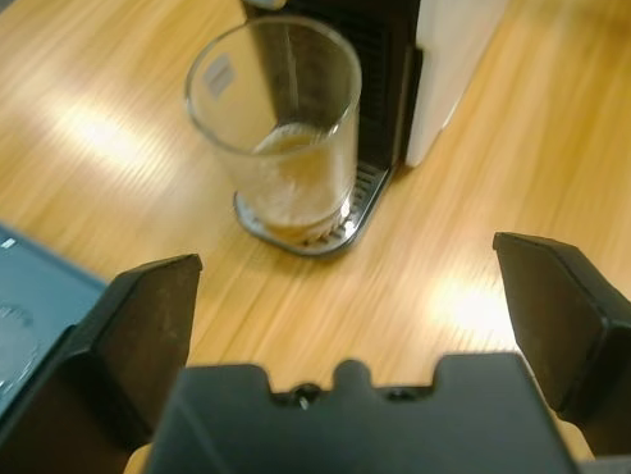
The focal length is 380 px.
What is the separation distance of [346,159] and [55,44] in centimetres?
32.5

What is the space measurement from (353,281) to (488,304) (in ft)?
0.276

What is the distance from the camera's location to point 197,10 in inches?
14.29

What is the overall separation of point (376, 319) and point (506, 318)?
0.078 m

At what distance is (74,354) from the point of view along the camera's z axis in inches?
2.80

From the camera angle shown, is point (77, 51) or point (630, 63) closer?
point (630, 63)

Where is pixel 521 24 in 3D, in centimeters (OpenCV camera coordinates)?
(16.9, -17.3, 31.8)

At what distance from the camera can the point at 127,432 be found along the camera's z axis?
83 millimetres

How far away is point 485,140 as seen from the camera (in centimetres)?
27.3

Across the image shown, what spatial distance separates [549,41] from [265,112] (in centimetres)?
24.3

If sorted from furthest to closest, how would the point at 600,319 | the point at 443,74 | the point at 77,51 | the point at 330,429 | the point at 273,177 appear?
the point at 77,51 → the point at 443,74 → the point at 273,177 → the point at 600,319 → the point at 330,429

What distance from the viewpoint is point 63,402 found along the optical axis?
2.73 inches

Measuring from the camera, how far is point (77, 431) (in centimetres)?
7.1

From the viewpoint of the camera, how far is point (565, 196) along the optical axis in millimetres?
247

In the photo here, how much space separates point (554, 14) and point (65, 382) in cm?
40.7

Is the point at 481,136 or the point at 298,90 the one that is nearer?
the point at 298,90

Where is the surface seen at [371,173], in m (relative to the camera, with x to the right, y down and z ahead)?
(0.035, -0.039, 0.242)

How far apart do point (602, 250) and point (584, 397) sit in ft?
0.657

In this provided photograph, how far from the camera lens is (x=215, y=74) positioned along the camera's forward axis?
0.601 ft

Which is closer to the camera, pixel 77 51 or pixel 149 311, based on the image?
pixel 149 311

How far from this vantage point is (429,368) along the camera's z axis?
0.209 metres

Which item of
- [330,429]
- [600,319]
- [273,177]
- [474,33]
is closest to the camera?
[330,429]

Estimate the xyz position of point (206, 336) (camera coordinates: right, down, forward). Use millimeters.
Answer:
(-66, 61, 233)
